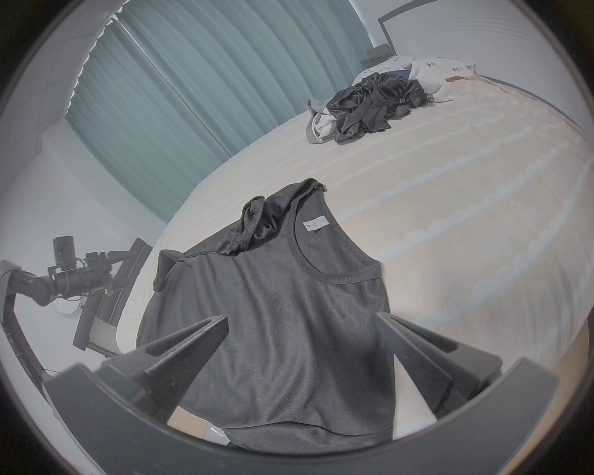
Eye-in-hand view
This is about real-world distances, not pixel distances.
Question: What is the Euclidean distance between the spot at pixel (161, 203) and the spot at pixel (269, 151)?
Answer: around 221.1 cm

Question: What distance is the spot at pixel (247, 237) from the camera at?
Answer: around 24.3 cm

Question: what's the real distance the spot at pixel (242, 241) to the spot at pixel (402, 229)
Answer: around 22.3 cm

